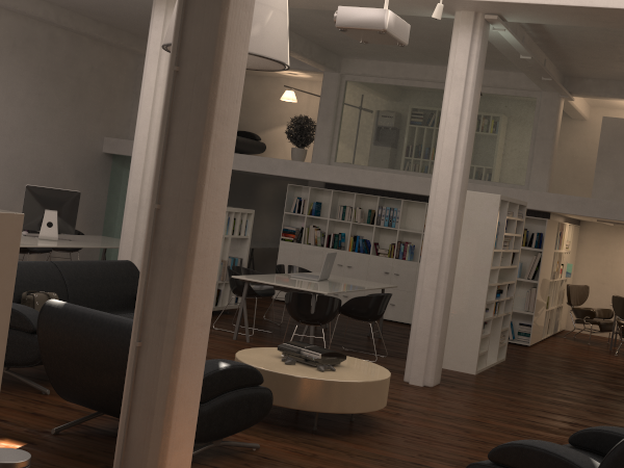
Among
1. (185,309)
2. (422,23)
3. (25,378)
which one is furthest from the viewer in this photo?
(422,23)

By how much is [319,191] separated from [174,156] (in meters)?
13.4

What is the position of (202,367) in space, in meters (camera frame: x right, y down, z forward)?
(-0.77, 0.95, 6.65)

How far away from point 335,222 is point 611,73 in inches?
253

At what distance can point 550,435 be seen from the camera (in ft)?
33.5

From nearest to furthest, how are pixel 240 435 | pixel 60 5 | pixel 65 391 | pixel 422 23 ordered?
pixel 65 391
pixel 240 435
pixel 422 23
pixel 60 5

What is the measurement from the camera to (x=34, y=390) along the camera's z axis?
9.42 m

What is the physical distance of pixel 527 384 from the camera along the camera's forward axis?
13353 mm

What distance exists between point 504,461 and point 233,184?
1945 cm

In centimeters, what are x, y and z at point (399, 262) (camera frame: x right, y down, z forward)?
(178, 58, 1858)

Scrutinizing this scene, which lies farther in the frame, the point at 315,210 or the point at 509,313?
the point at 315,210

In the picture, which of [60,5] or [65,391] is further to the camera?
[60,5]

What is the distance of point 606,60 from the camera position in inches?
612

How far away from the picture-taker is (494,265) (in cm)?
1410

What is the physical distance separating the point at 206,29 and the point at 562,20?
681 cm

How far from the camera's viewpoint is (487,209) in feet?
44.5

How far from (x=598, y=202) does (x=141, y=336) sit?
12029mm

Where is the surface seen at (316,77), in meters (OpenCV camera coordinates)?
(0.13, -3.99, 23.51)

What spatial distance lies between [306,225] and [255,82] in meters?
6.92

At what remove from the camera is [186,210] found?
249 inches

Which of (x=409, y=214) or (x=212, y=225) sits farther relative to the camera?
(x=409, y=214)

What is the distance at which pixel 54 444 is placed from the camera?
7.71 meters

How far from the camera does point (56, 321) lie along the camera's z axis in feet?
25.2
